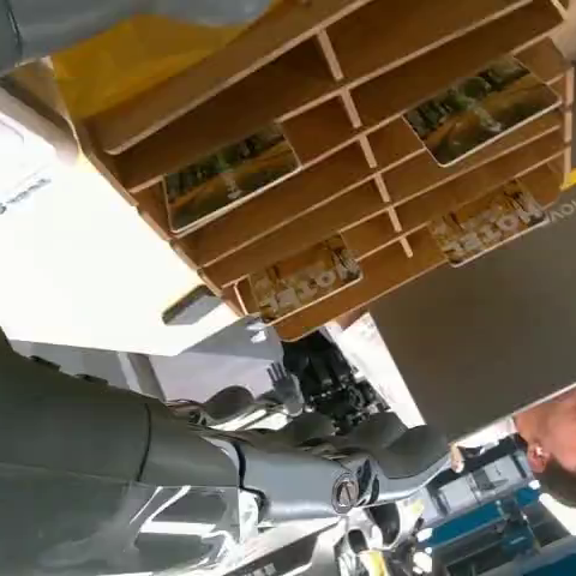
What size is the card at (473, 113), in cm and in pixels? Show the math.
Real size ≈ 5.3 cm
Endpoints: (423, 142), (537, 77)
Apparent size = √((537 - 423)² + (142 - 77)²) = 131 px
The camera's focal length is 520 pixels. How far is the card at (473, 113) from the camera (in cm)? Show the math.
Distance from the camera = focal length × real size / apparent size = 520 × 5.3 / 131 = 21.0 cm
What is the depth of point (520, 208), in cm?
27.3
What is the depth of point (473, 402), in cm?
36.4
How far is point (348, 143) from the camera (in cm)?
23.5
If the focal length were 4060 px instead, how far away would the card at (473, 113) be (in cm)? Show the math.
Distance from the camera = focal length × real size / apparent size = 4060 × 5.3 / 131 = 164.3 cm
